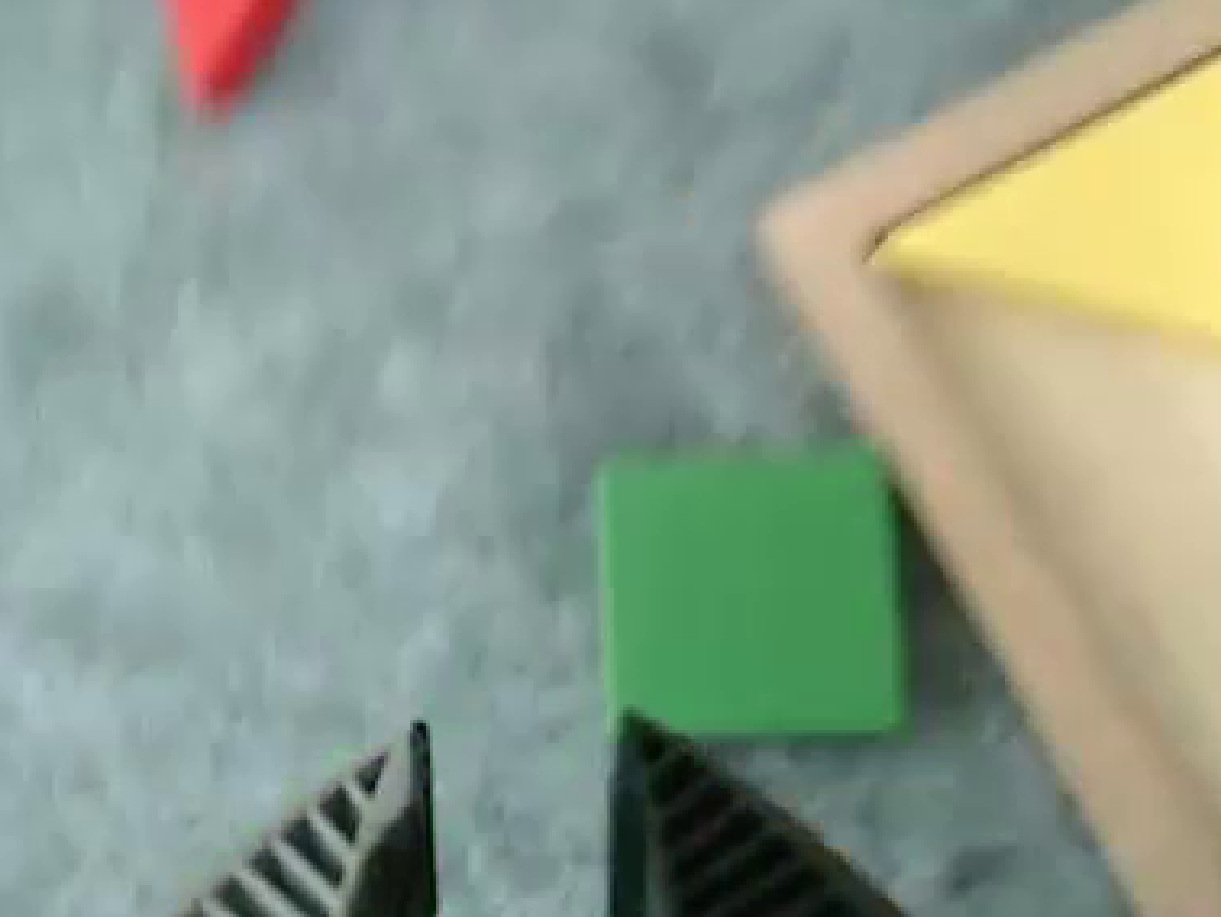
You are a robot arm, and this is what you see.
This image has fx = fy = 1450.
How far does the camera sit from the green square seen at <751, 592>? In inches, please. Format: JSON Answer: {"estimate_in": 6.6}
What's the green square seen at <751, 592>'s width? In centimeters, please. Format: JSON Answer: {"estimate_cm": 3.5}
